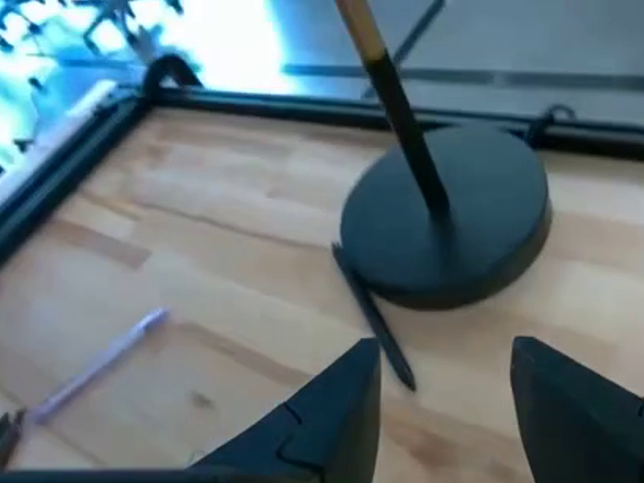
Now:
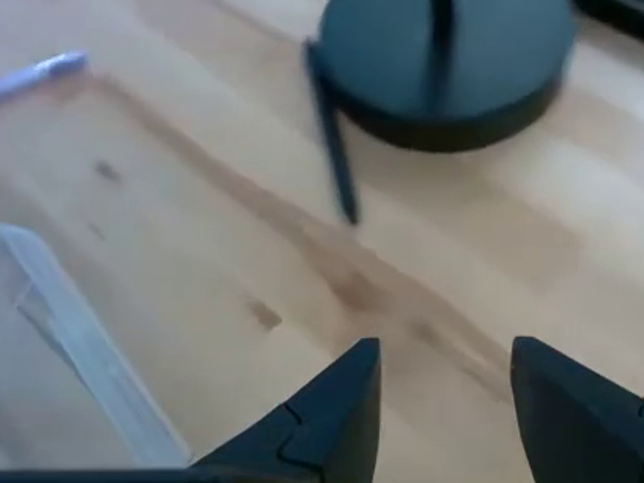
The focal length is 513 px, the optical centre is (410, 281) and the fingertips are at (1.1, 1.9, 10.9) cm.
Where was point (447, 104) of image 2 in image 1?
[460, 262]
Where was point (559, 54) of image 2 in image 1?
[542, 191]
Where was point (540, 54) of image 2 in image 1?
[525, 196]
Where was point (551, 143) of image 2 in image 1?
[563, 267]
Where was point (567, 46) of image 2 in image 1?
[545, 183]
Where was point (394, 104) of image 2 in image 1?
[412, 277]
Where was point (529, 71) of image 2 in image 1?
[522, 213]
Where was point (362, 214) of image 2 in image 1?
[417, 378]
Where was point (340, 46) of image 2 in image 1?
[360, 244]
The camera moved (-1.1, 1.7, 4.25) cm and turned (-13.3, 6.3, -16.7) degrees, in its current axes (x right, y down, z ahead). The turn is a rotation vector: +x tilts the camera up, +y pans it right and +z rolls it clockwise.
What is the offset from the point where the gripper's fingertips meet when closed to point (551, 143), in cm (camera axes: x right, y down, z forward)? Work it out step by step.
Match in image 1: (563, 267)
Lens distortion: small
Corrected for the turn = (563, 267) rotated by (13.3, -6.3, 16.7) degrees = (522, 186)
Disparity in y = 186 − 143 = 43 px
Pixels from centre = 186 − 281 = -95 px
Depth = (focal length × move down − pixels from centre × move ahead) ÷ disparity = (513 × 1.7 − (-95) × 4.25) ÷ 43 = (872.1 − (-403.75)) ÷ 43 = 1275.85 ÷ 43 = 29.7 cm
Right of the camera = (x − centre x) × depth ÷ focal length = (551 − 410) × 29.7 ÷ 513 = 8.2 cm
Down from the camera = (y − centre y) × depth ÷ focal length = (143 − 281) × 29.7 ÷ 513 = -8.0 cm
Offset = (right, down, depth) − fingertips = (8.2, -8.0, 29.7) − (1.1, 1.9, 10.9) = (7.1, -9.9, 18.8) cm
Between the fingers? no
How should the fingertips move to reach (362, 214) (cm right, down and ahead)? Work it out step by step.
Match in image 1: (417, 378)
Lens distortion: small
Corrected for the turn = (417, 378) rotated by (13.3, -6.3, 16.7) degrees = (351, 249)
Disparity in y = 249 − 214 = 35 px
Pixels from centre = 249 − 281 = -32 px
Depth = (focal length × move down − pixels from centre × move ahead) ÷ disparity = (513 × 1.7 − (-32) × 4.25) ÷ 35 = (872.1 − (-136)) ÷ 35 = 1008.1 ÷ 35 = 28.8 cm
Right of the camera = (x − centre x) × depth ÷ focal length = (362 − 410) × 28.8 ÷ 513 = -2.7 cm
Down from the camera = (y − centre y) × depth ÷ focal length = (214 − 281) × 28.8 ÷ 513 = -3.8 cm
Offset = (right, down, depth) − fingertips = (-2.7, -3.8, 28.8) − (1.1, 1.9, 10.9) = (-3.8, -5.7, 17.9) cm
Between the fingers? no
